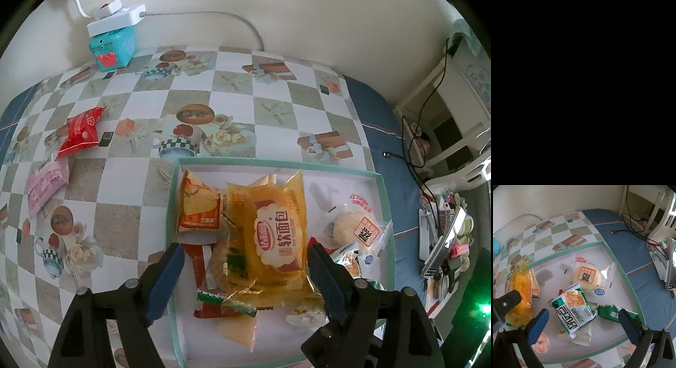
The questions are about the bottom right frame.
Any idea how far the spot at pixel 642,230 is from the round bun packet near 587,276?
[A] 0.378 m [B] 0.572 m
[A]
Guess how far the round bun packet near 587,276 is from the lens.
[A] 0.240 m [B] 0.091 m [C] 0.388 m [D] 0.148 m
[D]
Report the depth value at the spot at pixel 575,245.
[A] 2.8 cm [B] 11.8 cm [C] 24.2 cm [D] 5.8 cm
[C]
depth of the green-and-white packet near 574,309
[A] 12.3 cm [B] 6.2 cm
[A]
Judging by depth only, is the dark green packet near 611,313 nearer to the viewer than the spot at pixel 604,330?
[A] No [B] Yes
[B]
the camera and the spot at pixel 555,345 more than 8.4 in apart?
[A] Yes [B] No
[B]
